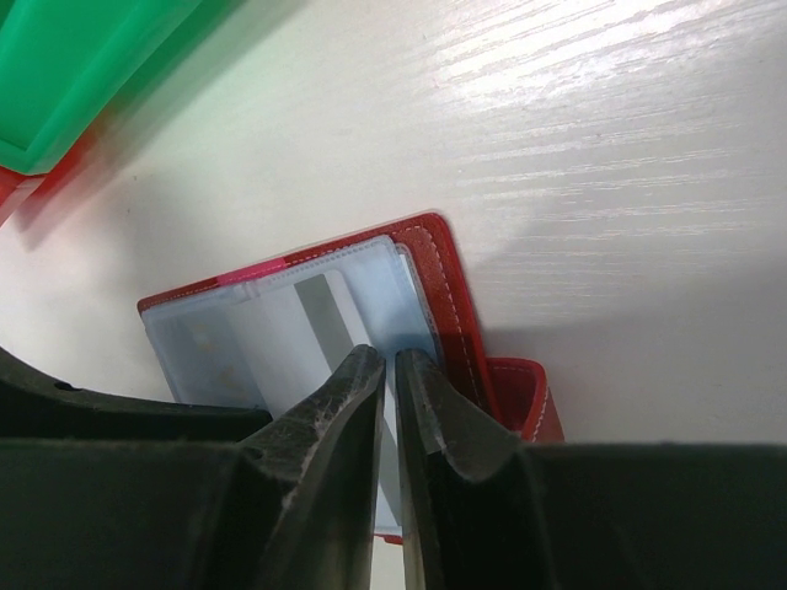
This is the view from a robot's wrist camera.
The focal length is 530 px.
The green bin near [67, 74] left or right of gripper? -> left
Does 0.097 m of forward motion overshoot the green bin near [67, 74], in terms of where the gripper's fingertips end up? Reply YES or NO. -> YES
